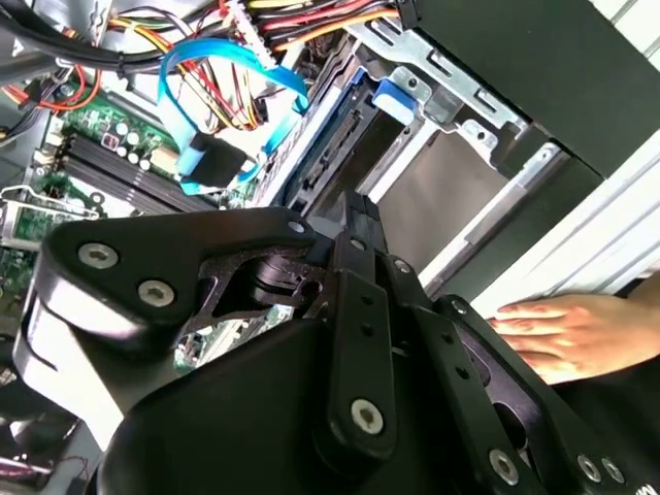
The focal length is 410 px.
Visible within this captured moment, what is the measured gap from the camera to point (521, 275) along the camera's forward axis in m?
0.401

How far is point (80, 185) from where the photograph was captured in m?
0.324

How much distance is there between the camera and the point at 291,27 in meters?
0.129

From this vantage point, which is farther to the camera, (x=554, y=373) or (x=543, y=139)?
(x=554, y=373)

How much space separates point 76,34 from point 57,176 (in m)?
0.132

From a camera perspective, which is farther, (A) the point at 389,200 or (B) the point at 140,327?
(A) the point at 389,200

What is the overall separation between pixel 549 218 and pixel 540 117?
0.142 ft

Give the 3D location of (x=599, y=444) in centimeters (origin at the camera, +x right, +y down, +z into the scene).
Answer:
(5.9, 4.3, 8.8)

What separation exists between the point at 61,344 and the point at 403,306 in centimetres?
7.6

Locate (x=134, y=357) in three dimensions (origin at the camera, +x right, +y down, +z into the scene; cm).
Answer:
(-3.4, 1.9, 7.0)

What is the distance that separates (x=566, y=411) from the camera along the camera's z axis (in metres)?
0.094

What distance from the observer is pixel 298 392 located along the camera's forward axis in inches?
2.80

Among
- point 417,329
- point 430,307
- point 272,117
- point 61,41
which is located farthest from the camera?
point 272,117

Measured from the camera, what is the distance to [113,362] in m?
0.068

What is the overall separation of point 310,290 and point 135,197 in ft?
0.851

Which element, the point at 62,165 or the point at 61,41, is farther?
the point at 62,165

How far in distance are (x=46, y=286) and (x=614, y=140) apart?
17.9 cm

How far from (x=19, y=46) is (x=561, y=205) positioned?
0.957 feet

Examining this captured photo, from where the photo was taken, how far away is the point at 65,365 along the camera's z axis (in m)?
0.071

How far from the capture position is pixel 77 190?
32.7 centimetres

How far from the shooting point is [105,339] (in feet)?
0.224

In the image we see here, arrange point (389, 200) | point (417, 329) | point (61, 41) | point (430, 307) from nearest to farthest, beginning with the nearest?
point (417, 329)
point (430, 307)
point (61, 41)
point (389, 200)

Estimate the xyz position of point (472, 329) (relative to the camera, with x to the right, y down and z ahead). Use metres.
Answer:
(0.040, 0.023, 0.113)
